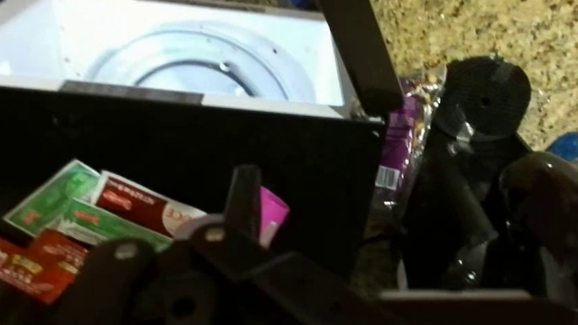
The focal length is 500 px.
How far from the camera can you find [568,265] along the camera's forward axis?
137 millimetres

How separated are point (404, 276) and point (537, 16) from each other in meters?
0.372

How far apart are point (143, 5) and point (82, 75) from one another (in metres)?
0.110

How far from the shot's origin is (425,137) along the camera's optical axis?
620 mm

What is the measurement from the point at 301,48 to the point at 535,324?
0.497m

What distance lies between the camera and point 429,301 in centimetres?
9.8

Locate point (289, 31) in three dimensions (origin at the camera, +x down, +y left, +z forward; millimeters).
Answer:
(-147, -1, 553)

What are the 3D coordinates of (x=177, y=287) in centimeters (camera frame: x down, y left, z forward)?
(2.8, 2.5, 11.4)

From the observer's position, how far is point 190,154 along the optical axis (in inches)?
14.81

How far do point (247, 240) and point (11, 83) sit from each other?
1.006ft

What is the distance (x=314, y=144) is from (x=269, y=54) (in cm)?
22.0

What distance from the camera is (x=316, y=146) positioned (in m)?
0.373

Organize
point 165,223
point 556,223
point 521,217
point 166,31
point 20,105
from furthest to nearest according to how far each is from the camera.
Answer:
point 166,31, point 521,217, point 165,223, point 20,105, point 556,223

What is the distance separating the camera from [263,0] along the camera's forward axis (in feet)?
1.959

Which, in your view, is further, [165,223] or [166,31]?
[166,31]

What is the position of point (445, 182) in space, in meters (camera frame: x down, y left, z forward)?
(0.023, -0.178, 0.565)

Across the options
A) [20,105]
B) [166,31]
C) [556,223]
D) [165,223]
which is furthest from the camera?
[166,31]

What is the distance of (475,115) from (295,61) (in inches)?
10.63

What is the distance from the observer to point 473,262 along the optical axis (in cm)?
46.6

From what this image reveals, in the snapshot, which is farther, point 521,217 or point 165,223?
point 521,217

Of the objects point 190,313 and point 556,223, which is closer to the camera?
point 190,313

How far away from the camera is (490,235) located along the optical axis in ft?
1.548

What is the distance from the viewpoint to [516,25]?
0.630m
